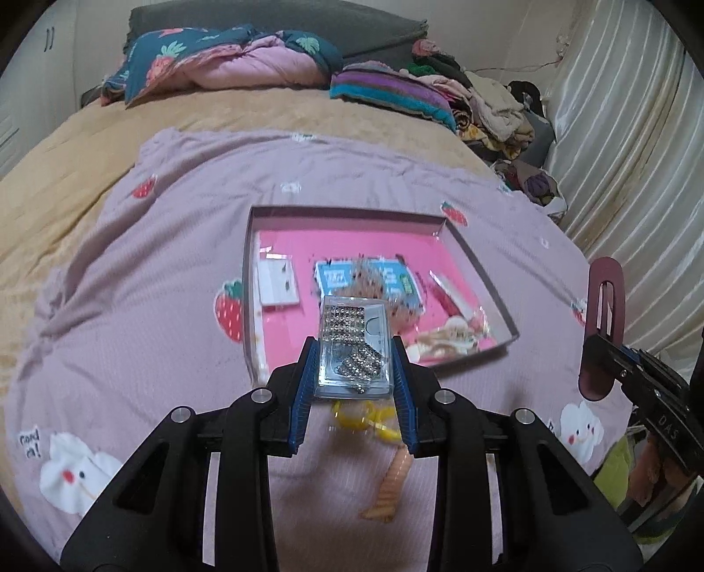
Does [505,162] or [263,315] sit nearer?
[263,315]

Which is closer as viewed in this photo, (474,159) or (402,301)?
(402,301)

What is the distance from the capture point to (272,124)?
2.014 feet

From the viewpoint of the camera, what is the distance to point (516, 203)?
65.6cm

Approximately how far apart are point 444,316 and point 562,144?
1955mm

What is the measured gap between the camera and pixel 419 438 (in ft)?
0.202

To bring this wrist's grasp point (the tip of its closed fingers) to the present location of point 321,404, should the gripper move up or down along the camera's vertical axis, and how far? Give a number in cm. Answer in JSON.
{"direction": "down", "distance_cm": 7.5}

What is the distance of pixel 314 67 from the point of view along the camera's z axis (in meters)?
0.912

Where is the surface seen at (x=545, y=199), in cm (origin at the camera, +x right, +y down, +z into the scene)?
(119.4, -50.2, 130.3)

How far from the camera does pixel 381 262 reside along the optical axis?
0.357 metres

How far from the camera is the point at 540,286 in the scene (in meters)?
0.426

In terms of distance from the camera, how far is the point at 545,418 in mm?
254

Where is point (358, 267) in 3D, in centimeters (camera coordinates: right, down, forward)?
(0.7, -1.4, 29.3)

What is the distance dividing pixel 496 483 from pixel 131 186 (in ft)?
1.902

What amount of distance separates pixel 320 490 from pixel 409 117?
1.243 metres

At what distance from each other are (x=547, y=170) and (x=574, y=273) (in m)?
1.549

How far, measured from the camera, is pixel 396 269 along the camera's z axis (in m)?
0.354

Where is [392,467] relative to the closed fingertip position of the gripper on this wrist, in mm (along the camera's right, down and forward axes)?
(36, 128, 64)

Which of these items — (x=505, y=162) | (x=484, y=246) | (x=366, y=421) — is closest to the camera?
(x=366, y=421)

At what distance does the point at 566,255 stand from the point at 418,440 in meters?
0.731

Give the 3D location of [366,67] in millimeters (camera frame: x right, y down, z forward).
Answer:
(68, -984, 970)

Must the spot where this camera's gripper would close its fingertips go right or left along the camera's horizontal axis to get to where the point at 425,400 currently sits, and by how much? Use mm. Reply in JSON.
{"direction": "right", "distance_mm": 23}

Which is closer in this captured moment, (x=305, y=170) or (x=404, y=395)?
(x=404, y=395)

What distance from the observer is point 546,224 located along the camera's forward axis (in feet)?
2.065

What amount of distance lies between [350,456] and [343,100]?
1.162 m

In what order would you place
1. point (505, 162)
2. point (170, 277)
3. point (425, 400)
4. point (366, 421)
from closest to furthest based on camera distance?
point (425, 400), point (366, 421), point (170, 277), point (505, 162)

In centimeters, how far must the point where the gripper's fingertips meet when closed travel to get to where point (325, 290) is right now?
17.8
